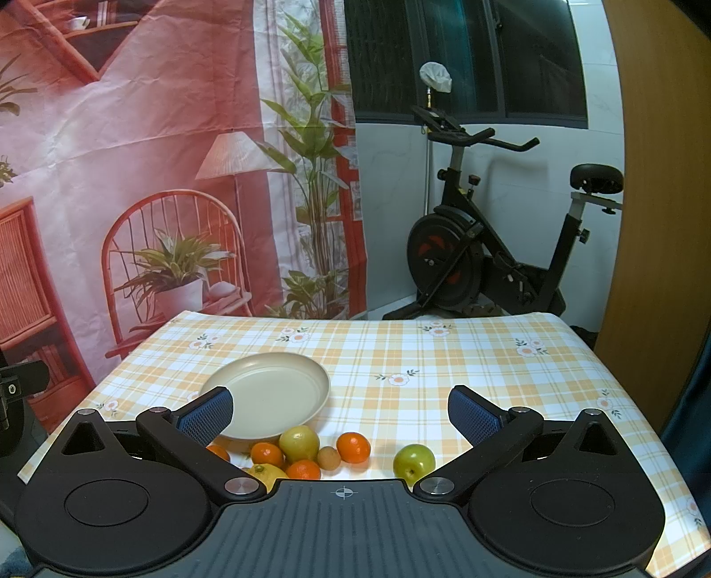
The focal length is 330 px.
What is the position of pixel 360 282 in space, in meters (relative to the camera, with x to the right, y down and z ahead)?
(0.076, -0.109, 1.282)

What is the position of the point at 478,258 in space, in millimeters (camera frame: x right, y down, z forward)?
(595, -226, 1334)

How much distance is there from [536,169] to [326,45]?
1.01m

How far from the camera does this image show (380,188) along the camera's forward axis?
160.7cm

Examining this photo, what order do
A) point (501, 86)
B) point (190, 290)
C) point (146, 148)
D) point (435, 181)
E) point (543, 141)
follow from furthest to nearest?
point (435, 181)
point (501, 86)
point (543, 141)
point (190, 290)
point (146, 148)

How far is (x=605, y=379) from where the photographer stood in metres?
0.40

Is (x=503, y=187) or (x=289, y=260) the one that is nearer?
(x=289, y=260)

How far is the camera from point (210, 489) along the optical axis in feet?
0.18

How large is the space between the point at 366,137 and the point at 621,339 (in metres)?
1.39

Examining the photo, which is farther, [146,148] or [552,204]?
[552,204]

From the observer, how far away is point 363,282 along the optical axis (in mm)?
1298

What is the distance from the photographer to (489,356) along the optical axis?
51.5 centimetres

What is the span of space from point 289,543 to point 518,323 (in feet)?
2.20

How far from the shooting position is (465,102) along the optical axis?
150.6 cm

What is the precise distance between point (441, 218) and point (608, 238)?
762 millimetres

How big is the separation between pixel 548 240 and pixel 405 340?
1.11m

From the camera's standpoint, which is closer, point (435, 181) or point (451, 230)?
point (451, 230)

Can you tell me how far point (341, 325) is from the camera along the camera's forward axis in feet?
2.18

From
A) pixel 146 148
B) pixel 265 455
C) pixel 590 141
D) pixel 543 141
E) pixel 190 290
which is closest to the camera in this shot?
pixel 265 455

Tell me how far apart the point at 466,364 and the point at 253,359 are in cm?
34.7

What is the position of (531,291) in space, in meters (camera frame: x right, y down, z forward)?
(0.721, -0.073, 1.102)

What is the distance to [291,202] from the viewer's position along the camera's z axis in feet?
3.22

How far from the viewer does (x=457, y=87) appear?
4.912 feet
